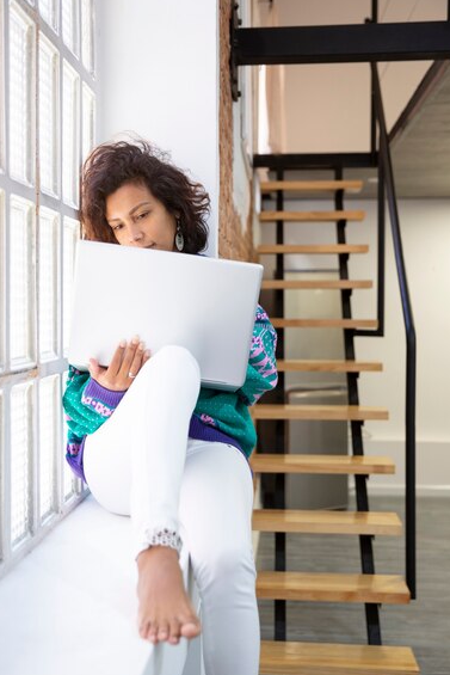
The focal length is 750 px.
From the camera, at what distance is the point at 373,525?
2.84m

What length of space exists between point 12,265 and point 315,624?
2549 mm

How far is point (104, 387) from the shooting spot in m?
1.46

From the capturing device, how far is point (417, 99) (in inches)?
139

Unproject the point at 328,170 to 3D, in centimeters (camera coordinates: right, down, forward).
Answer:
(65, -105, 474)

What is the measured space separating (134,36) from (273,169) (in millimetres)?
2883

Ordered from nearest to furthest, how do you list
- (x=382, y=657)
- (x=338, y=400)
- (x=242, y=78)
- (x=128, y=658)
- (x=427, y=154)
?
(x=128, y=658) → (x=382, y=657) → (x=242, y=78) → (x=427, y=154) → (x=338, y=400)

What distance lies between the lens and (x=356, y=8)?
20.0ft

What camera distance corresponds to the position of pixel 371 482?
5788 mm

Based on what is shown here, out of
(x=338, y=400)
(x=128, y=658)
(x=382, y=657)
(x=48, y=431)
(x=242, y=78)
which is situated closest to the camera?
(x=128, y=658)

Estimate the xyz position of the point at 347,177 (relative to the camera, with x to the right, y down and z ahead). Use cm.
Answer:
(81, -105, 497)

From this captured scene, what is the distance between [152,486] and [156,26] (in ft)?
4.20

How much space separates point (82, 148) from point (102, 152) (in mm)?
161

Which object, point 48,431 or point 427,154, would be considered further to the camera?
point 427,154

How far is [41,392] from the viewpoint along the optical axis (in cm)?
154

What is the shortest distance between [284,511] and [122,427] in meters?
1.82

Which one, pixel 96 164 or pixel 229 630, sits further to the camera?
pixel 96 164

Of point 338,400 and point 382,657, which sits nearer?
point 382,657

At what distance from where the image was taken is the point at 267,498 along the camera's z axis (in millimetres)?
5164

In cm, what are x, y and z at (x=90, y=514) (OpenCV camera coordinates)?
(-30, 39, 165)

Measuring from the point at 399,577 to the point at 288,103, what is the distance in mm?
4387

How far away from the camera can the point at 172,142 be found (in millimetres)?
1907

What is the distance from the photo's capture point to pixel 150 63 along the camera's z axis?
1903 millimetres
